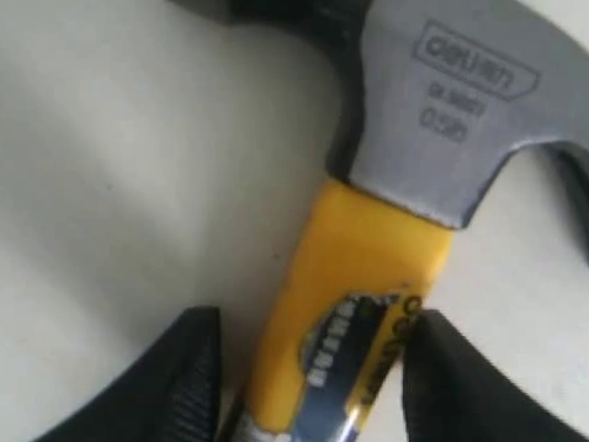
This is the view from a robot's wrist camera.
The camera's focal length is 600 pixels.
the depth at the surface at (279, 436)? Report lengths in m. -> That's 0.111 m.
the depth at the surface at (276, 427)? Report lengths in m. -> That's 0.110 m.
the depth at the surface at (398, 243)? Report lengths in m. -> That's 0.102 m.
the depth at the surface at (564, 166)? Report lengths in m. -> That's 0.114 m.
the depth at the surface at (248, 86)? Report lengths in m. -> That's 0.109 m.
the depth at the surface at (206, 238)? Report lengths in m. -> That's 0.116 m.
